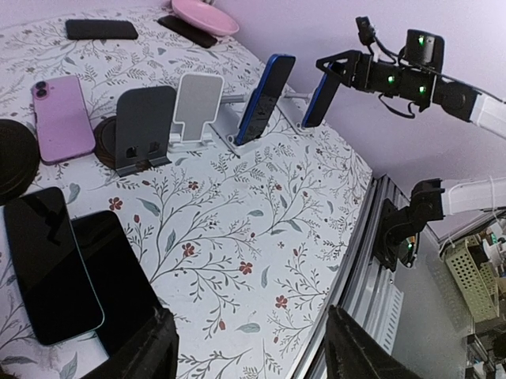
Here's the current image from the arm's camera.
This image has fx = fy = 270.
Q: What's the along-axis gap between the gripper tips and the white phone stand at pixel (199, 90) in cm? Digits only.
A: 27.7
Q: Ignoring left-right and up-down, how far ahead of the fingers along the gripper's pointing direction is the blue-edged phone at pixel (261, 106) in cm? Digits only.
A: 32.0
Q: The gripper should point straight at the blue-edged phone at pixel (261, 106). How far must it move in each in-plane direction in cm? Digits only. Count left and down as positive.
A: [-1.4, -2.9]
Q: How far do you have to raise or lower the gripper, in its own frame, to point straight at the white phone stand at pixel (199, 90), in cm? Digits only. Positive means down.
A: -5.8
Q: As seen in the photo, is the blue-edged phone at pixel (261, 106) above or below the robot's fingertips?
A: above
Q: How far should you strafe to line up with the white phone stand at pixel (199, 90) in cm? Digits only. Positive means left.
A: 6.5
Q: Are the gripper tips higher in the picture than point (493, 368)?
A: yes
